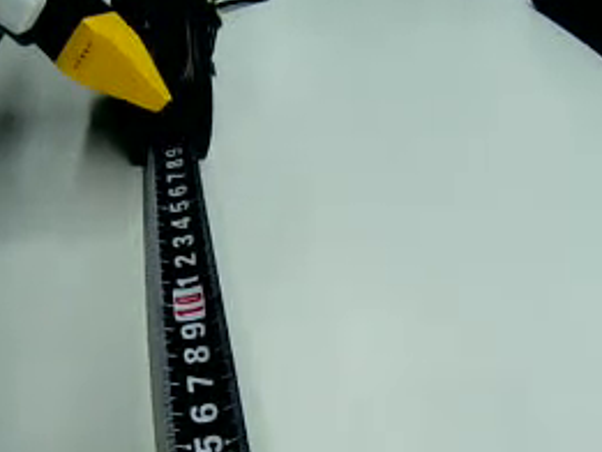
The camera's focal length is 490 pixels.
**Question:** Is it more than 82 millimetres from the camera to point (102, 86)?
**Answer:** yep

**Question:** What depth does the camera see the dark steel blade at (197, 367) at? Report lengths in mm.
**Answer:** around 138 millimetres

**Question:** Is point (540, 211) or is point (185, 240) the farther one from the camera?
**Answer:** point (540, 211)

